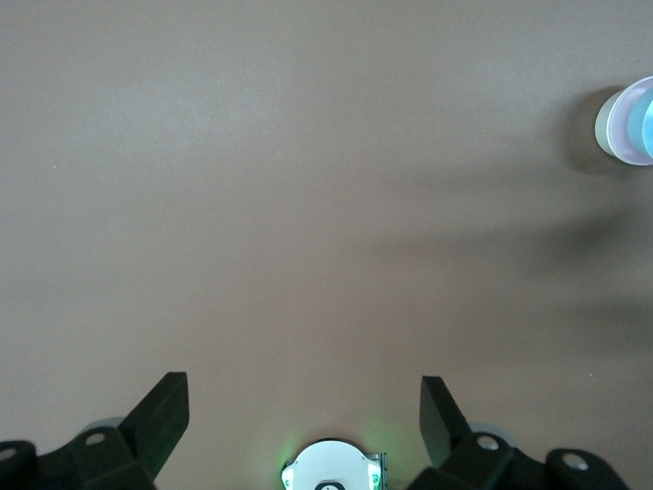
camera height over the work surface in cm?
61.3 centimetres
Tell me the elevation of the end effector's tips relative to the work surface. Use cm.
46.9 centimetres
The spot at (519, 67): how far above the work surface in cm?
0.0 centimetres
